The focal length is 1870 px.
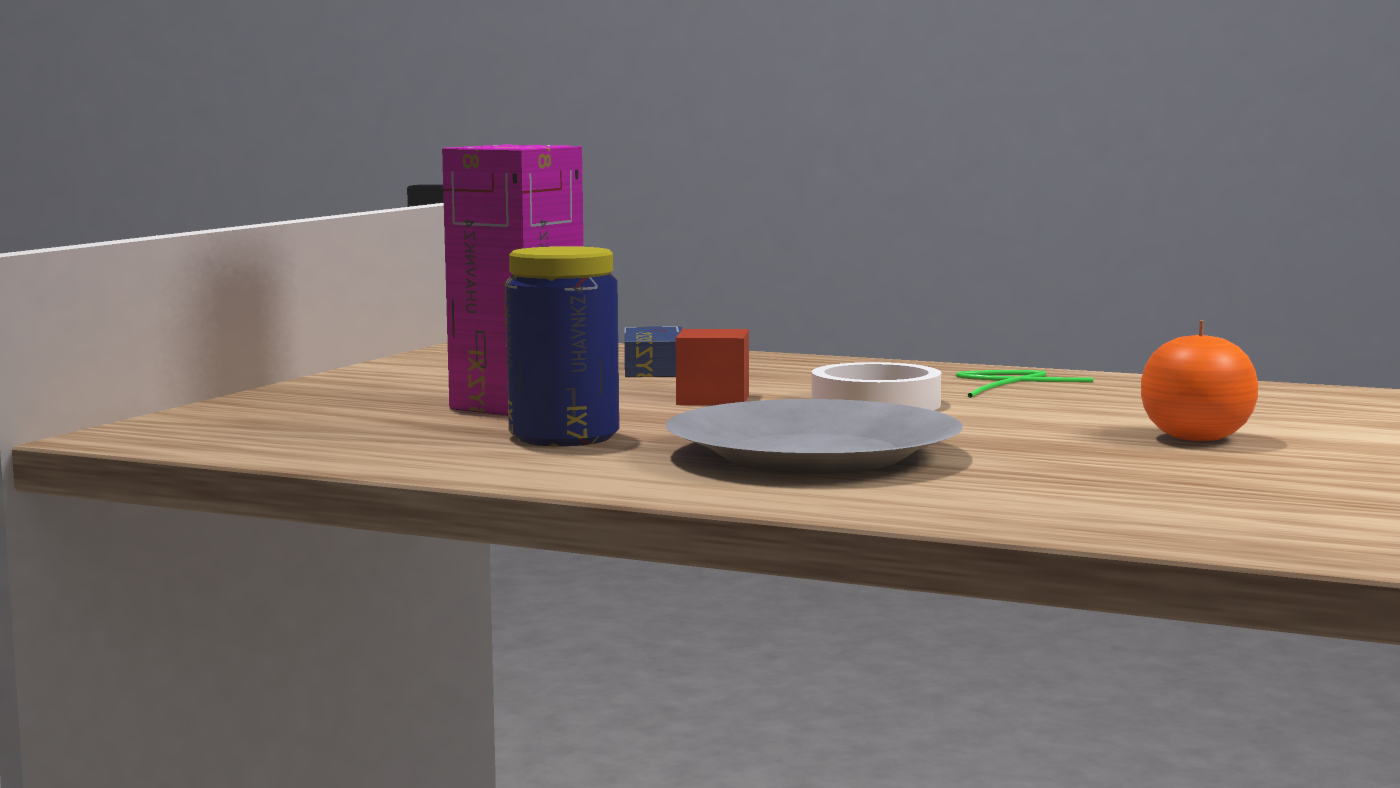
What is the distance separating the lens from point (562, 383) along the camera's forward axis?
1203mm

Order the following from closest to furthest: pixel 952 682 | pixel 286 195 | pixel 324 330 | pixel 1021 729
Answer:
pixel 324 330, pixel 1021 729, pixel 952 682, pixel 286 195

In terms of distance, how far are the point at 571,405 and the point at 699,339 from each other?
0.179 m

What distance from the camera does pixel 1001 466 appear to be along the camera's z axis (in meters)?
1.147

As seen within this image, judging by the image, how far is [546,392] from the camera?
3.954ft

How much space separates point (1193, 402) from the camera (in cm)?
118.8

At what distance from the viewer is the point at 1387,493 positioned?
106.7 cm

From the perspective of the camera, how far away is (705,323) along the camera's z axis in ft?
15.299

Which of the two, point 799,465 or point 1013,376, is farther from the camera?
point 1013,376

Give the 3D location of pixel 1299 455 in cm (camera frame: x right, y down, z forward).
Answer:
(37.7, 3.9, 117.5)

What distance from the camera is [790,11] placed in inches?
176.43

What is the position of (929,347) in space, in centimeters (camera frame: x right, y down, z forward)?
(55.5, -11.2, 452.4)

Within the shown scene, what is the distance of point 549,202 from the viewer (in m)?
1.321

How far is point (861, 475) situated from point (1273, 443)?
29.0 centimetres

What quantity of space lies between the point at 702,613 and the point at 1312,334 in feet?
5.262

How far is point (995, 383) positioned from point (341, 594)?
0.576 metres

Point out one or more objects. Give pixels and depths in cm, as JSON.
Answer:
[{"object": "box", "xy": [479, 244], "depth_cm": 132.0}]

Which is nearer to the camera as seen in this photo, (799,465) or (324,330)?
(799,465)
